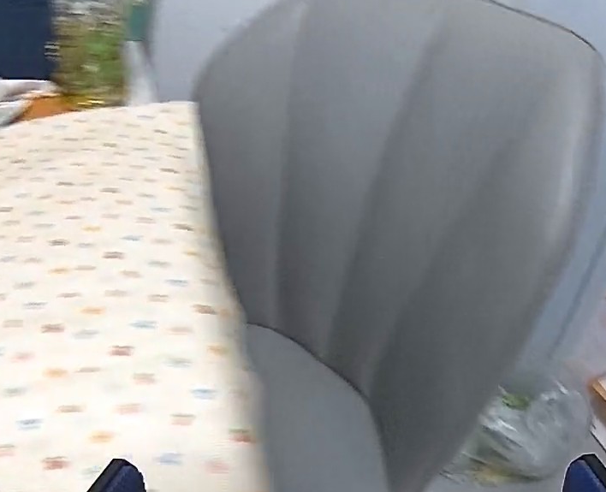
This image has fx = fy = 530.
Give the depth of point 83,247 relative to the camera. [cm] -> It's roughly 33.3 centimeters from the lens.
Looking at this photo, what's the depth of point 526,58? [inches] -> 16.9 inches.
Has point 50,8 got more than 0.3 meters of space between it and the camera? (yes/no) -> Yes
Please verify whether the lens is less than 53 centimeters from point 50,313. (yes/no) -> Yes
